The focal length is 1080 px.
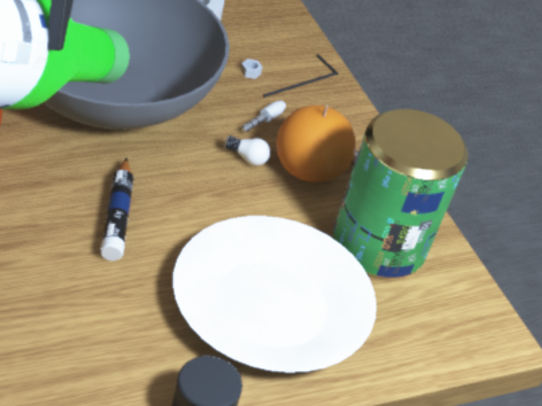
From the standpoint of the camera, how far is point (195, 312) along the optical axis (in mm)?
742

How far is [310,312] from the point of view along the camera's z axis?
778 millimetres

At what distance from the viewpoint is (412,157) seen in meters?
0.756

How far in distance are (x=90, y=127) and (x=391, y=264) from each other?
0.271 metres

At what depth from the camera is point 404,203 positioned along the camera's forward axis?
76.4 centimetres

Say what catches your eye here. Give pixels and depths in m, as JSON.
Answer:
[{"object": "marker", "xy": [117, 213], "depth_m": 0.795}, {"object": "cylinder", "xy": [207, 395], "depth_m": 0.674}, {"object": "plate", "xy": [274, 294], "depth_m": 0.784}]

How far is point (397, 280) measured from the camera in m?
0.824

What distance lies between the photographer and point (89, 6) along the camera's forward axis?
949 mm

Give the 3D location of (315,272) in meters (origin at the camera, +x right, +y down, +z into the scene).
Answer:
(0.033, 0.052, 0.803)

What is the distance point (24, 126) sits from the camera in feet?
2.854

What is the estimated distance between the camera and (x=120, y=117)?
828 millimetres

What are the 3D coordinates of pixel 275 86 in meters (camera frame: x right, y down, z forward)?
(0.004, -0.104, 0.970)
